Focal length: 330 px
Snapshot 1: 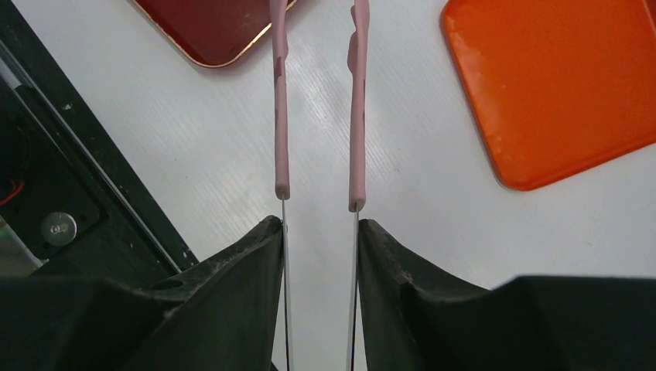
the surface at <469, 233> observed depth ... 0.303 m
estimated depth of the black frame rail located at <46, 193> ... 0.287 m
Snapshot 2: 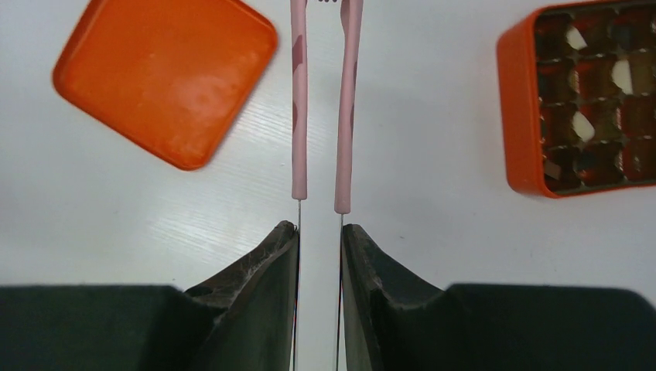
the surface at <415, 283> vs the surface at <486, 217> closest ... The surface at <415, 283>
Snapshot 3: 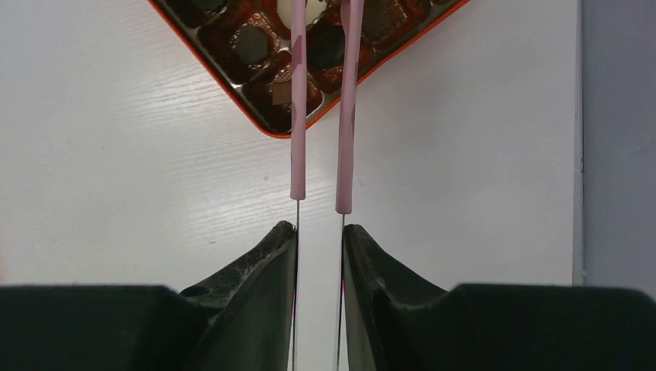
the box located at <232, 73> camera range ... 0.223 m
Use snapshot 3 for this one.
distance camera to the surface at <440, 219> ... 0.310 m
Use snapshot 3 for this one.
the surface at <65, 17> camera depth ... 0.255 m
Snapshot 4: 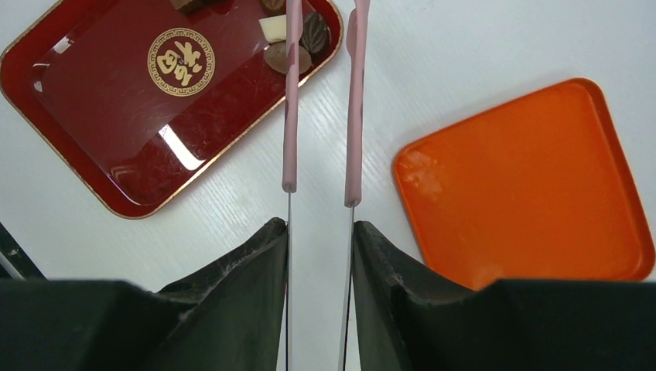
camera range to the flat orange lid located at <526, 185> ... 0.284 m
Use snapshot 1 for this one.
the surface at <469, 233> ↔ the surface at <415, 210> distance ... 0.054 m
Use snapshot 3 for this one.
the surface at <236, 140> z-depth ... 0.286 m
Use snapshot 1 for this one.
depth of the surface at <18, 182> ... 0.285 m
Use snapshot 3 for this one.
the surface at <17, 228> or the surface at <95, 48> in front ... The surface at <95, 48>
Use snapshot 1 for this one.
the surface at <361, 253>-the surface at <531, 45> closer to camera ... The surface at <361, 253>
